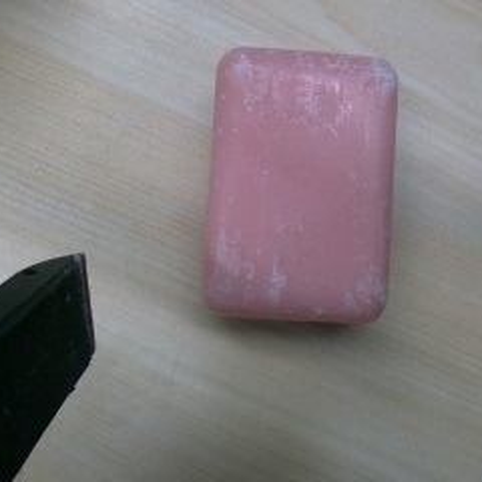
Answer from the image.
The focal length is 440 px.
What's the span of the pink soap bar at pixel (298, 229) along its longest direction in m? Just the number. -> 0.074
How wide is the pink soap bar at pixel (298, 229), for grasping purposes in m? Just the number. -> 0.050
